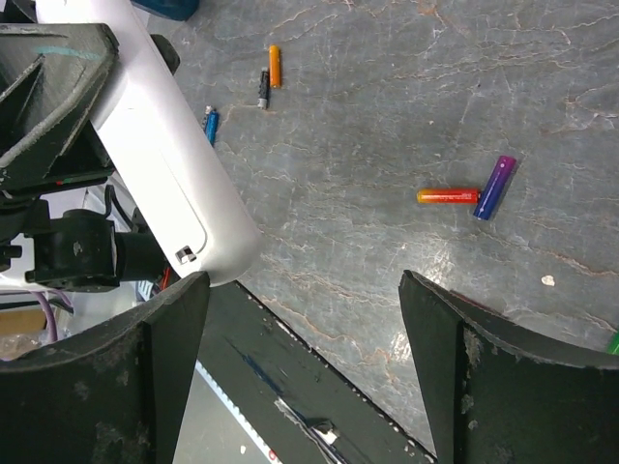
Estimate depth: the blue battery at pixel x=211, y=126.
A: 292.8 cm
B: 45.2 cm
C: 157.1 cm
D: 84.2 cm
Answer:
B
